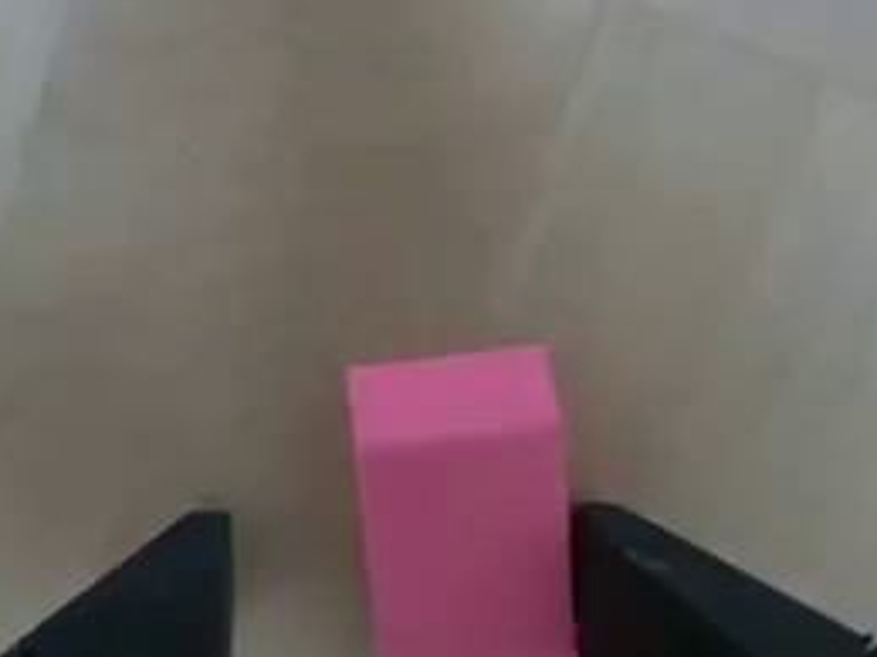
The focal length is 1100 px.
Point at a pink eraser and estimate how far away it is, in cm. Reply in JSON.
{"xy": [465, 597], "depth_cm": 9.8}
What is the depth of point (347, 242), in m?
0.100
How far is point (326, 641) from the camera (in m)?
0.107
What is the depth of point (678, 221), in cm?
10.1
